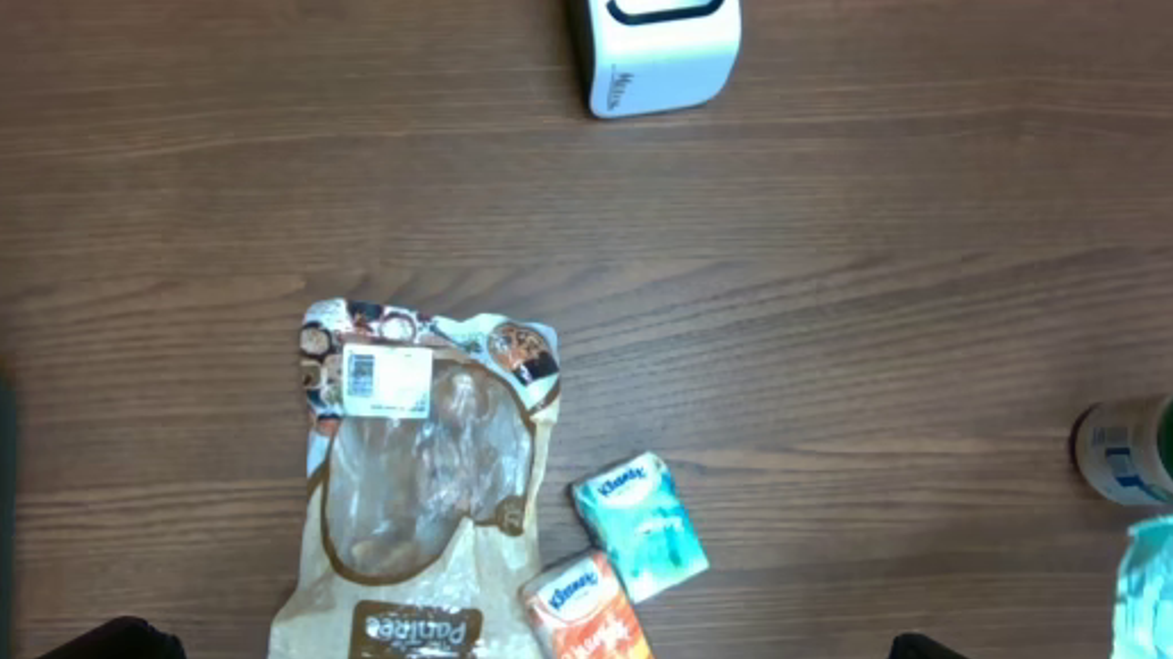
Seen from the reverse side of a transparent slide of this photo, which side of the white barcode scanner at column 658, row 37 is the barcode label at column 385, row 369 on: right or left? Right.
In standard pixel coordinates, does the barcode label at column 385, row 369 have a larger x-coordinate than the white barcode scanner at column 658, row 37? No.
